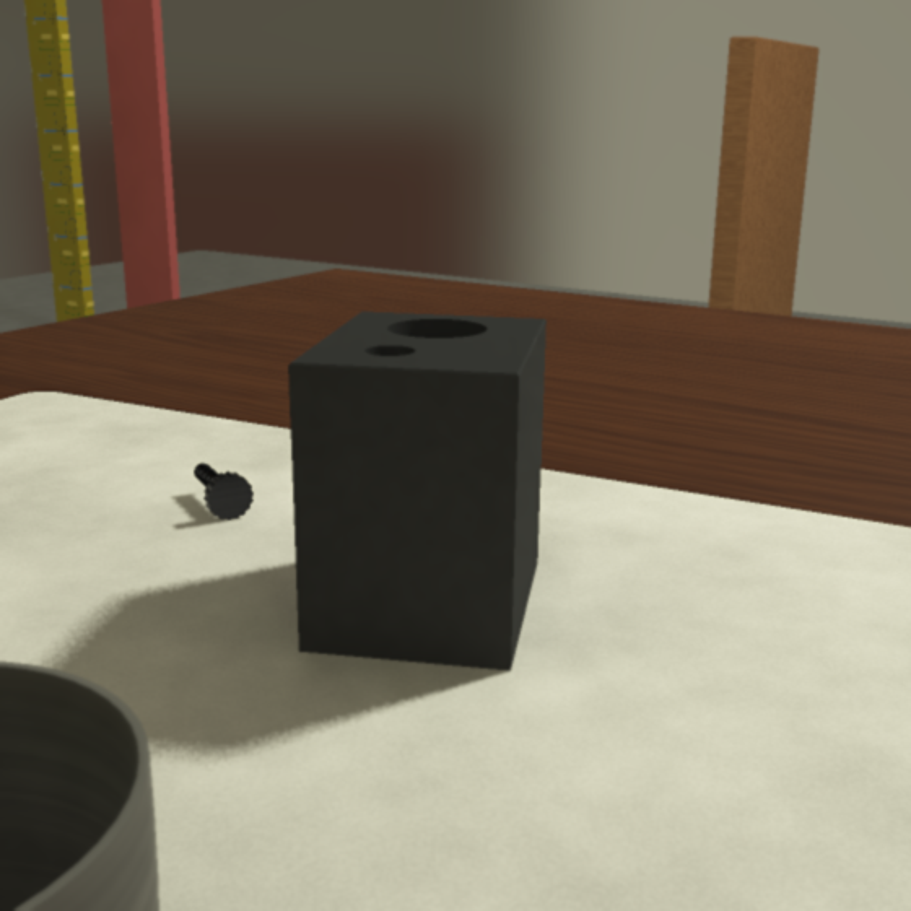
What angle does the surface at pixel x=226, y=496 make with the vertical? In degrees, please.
0
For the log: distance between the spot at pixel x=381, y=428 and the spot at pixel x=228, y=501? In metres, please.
0.11
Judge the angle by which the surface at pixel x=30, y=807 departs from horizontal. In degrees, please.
87
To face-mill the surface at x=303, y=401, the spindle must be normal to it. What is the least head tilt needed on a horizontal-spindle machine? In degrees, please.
0
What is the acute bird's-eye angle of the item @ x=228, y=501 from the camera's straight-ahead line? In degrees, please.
30
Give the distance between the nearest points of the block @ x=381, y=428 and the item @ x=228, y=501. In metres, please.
0.04
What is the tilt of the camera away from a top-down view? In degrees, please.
72
